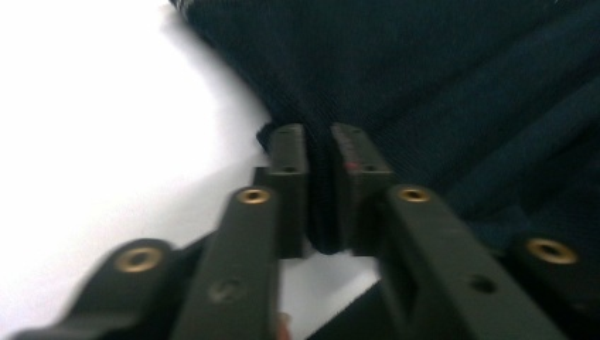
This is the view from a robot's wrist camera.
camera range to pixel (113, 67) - 13.8 cm
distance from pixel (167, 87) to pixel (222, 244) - 10.5 cm
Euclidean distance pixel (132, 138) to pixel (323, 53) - 9.3 cm
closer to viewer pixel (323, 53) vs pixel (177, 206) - Pixel (177, 206)
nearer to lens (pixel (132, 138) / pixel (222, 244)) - Pixel (222, 244)
